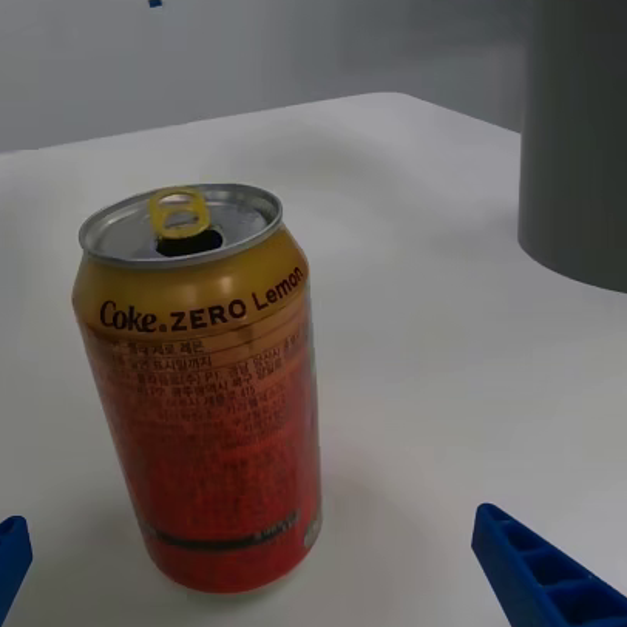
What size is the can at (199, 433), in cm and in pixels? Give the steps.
Physical size ≈ 12.4 cm
Opposite edges: (184, 189), (210, 590)
Size in the image = √((210 - 184)² + (590 - 189)²) = 402 px
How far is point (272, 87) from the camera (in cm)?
140.7
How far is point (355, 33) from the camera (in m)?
1.389
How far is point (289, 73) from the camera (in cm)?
140.0
